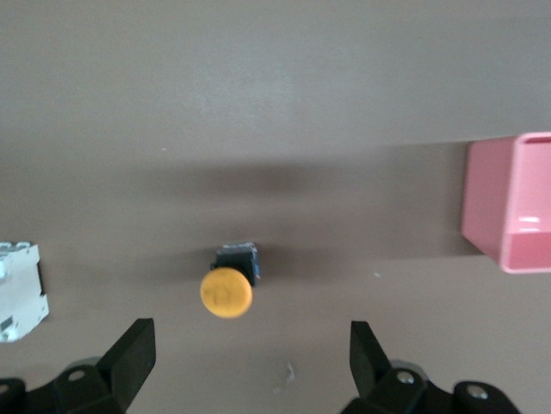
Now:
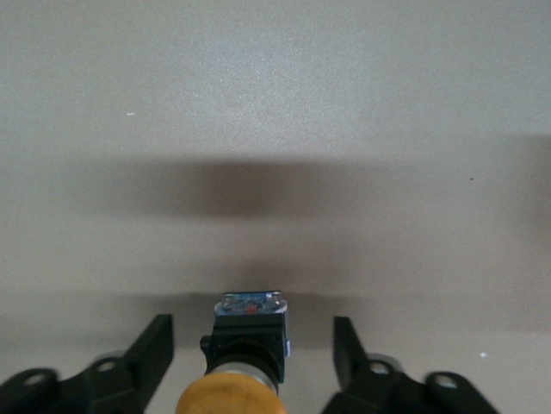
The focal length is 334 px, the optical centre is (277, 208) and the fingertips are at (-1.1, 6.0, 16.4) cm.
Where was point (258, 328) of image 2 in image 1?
[239, 257]
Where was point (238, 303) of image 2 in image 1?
[230, 249]
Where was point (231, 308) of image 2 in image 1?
[225, 251]
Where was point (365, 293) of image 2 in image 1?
[303, 242]
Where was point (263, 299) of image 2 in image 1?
[243, 246]
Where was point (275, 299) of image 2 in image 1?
[250, 246]
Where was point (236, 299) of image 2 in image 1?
[228, 247]
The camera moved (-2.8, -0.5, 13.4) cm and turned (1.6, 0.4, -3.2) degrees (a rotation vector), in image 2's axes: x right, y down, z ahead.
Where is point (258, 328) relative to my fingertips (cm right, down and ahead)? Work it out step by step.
Match in image 1: (239, 257)
Lens distortion: small
With the camera's turn undone = (239, 257) rotated by (-1.6, -0.4, 3.2) degrees = (234, 264)
Shift in y = 264 - 328 = -64 px
Pixels from centre = 264 - 208 = 56 px
Depth = (focal length * move down - pixels from centre * move ahead) / shift = (334 * (-0.5) - 56 * 13.4) / (-64) = (-167 - 750.4) / (-64) = -917.4 / (-64) = 14.3 cm
Right of the camera = (x - centre x) * depth / focal length = (258 - 277) * 14.3 / 334 = -0.8 cm
Down from the camera = (y - centre y) * depth / focal length = (328 - 208) * 14.3 / 334 = 5.1 cm
From the fingertips = (right, down, depth) - fingertips = (-0.8, 5.1, 14.3) - (-1.1, 6.0, 16.4) = (0.3, -0.9, -2.1) cm
Between the fingers? maybe
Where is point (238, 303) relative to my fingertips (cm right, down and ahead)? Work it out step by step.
Match in image 1: (230, 249)
Lens distortion: small
With the camera's turn undone = (230, 249) rotated by (-1.6, -0.4, 3.2) degrees = (225, 256)
Shift in y = 256 - 303 = -47 px
Pixels from centre = 256 - 208 = 48 px
Depth = (focal length * move down - pixels from centre * move ahead) / shift = (334 * (-0.5) - 48 * 13.4) / (-47) = (-167 - 643.2) / (-47) = -810.2 / (-47) = 17.2 cm
Right of the camera = (x - centre x) * depth / focal length = (238 - 277) * 17.2 / 334 = -2.0 cm
Down from the camera = (y - centre y) * depth / focal length = (303 - 208) * 17.2 / 334 = 4.9 cm
From the fingertips = (right, down, depth) - fingertips = (-2.0, 4.9, 17.2) - (-1.1, 6.0, 16.4) = (-0.9, -1.1, 0.8) cm
Between the fingers? maybe
